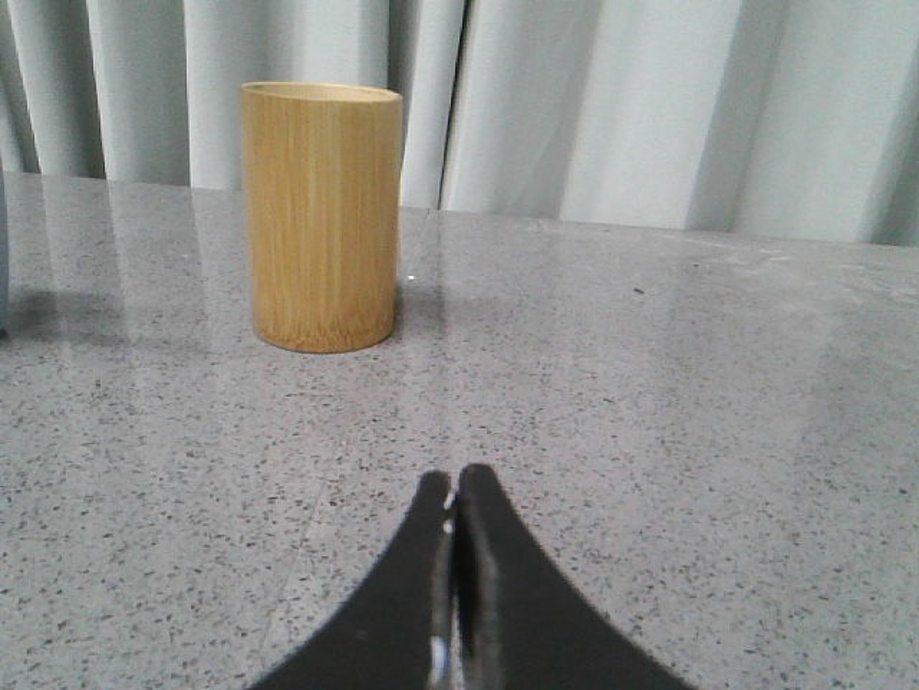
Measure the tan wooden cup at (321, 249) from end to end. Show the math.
Actual span ~ 14.2 cm
Endpoints: (321, 84), (321, 351)
Span in the image = 351 - 84 = 267 px
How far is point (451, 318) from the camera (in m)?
0.433
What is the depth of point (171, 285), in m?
0.447
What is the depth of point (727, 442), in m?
0.321
